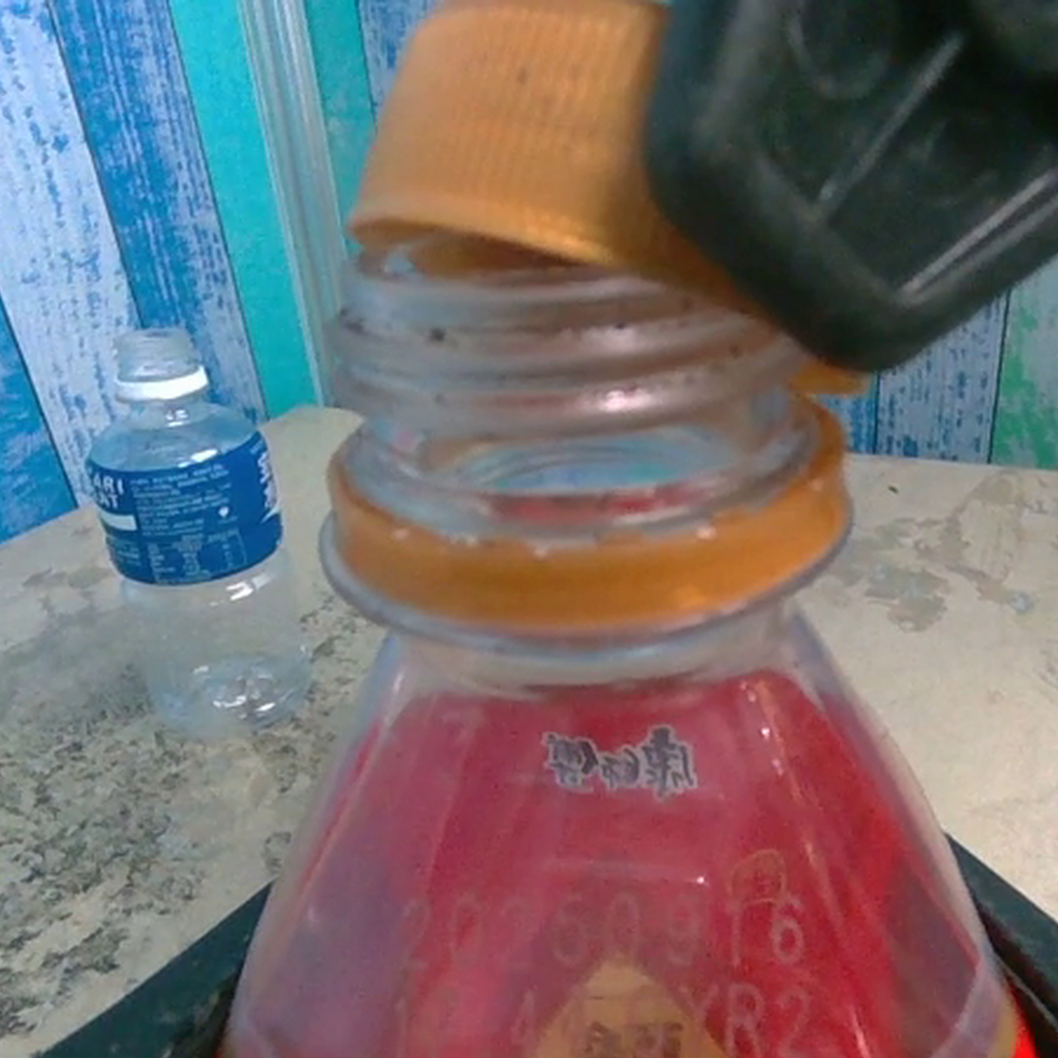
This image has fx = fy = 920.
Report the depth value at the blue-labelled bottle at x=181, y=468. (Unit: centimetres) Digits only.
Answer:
32.6
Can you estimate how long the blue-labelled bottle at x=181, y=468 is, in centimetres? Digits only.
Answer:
16.1
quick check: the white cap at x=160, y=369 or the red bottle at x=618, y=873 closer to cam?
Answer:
red bottle
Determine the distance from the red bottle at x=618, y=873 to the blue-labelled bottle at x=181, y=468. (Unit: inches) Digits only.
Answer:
12.2
